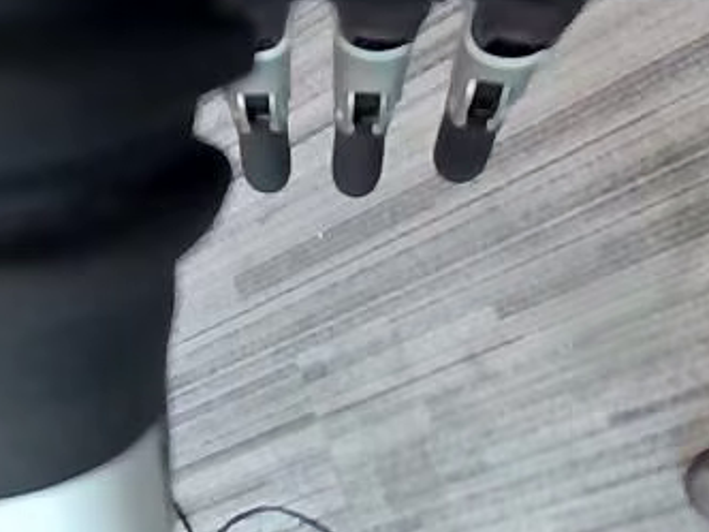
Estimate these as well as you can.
What's the camera's distance to point (633, 475)?

Along the camera's viewing axis, point (633, 475) is 51.7 cm out.

What's the camera's distance to point (492, 229)?

Along the camera's viewing axis, point (492, 229) is 57.4 cm out.

What's the camera's distance to point (342, 313)?

Along the camera's viewing axis, point (342, 313) is 62.0 cm out.

What's the camera's distance to point (336, 248)?

Along the camera's viewing axis, point (336, 248) is 62.9 cm out.

What's the camera's distance to point (274, 176)?

Along the camera's viewing axis, point (274, 176) is 16.5 cm out.

What's the camera's distance to point (364, 454)?

Along the camera's viewing axis, point (364, 454) is 59.9 cm out.

